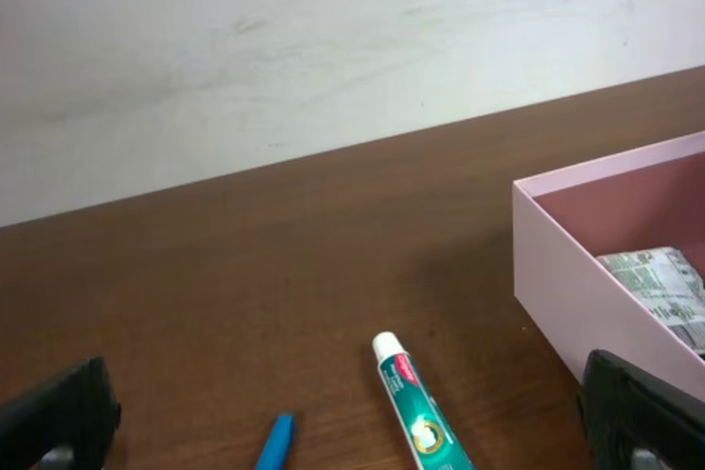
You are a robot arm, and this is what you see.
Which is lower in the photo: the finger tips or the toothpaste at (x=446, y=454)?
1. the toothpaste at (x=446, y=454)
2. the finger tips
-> 1
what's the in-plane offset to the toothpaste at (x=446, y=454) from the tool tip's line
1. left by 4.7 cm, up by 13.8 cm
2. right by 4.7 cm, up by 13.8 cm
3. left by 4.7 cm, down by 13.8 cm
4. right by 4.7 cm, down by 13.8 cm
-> 4
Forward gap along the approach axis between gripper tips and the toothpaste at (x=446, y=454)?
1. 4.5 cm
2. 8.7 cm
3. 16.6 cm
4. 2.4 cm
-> 2
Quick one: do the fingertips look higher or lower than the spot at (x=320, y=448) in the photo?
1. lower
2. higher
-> 2
